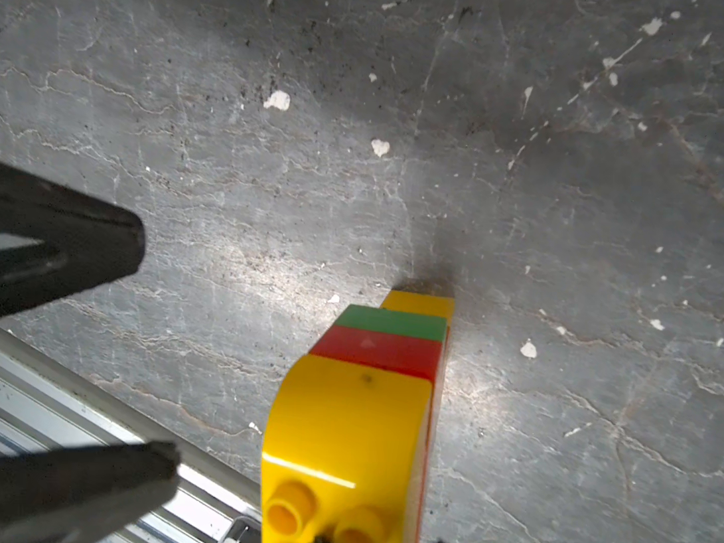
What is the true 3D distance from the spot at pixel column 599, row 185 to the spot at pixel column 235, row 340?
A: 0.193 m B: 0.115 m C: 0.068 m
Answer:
A
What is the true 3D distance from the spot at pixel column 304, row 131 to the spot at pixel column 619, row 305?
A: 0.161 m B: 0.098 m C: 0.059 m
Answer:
A
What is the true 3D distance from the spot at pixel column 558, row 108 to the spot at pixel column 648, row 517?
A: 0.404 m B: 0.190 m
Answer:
B
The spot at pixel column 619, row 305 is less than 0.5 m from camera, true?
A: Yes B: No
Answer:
A
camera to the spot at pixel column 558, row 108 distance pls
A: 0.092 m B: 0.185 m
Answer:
B
